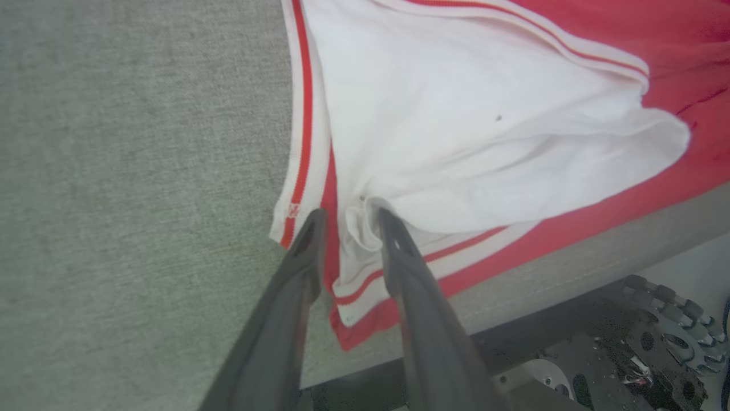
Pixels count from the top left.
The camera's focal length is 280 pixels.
The z-distance from the camera to the white sleeve near column 456, row 115 is 12.5 cm.
The distance between the lens and the spot at column 592, row 91 is 13.9 cm.
The spot at column 613, row 156 sits deeper in the scene than the spot at column 174, row 378, by 3.9 cm.
The camera sees the tiny red emblem near column 292, row 210 at a depth of 11.4 cm.
The z-distance from the camera to the spot at column 476, row 88 is 12.7 cm.
The spot at column 520, row 156 is at a depth of 13.2 cm.
